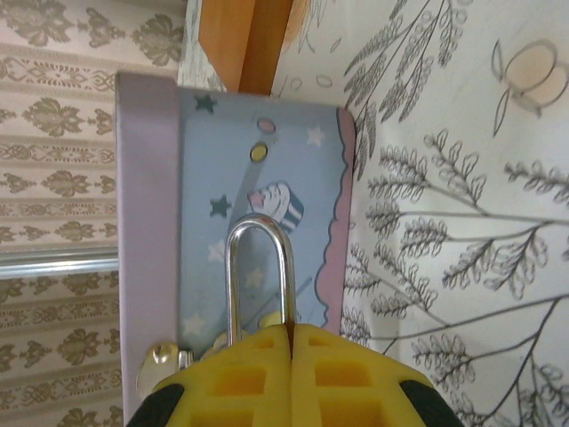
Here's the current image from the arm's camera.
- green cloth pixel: no green cloth visible
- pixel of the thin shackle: (x=233, y=285)
